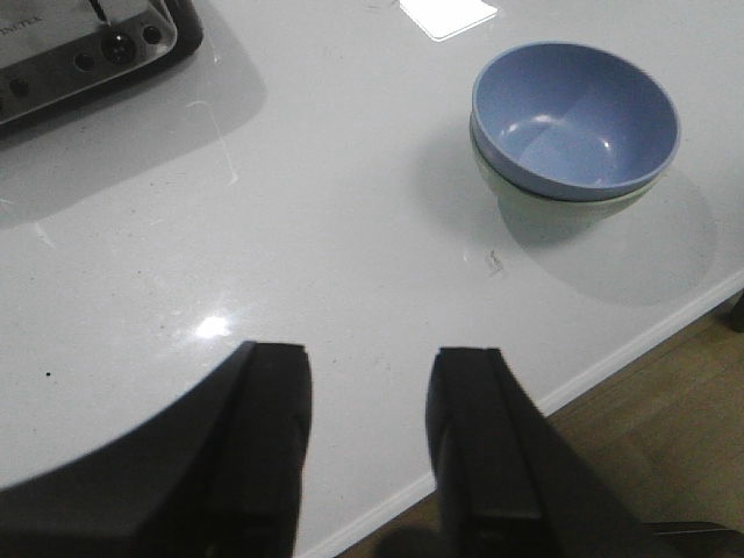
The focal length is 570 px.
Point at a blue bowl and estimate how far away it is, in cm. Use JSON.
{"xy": [572, 122], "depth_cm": 43.1}
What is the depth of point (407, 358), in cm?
37.0
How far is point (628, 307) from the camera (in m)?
0.375
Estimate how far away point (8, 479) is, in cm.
35.2
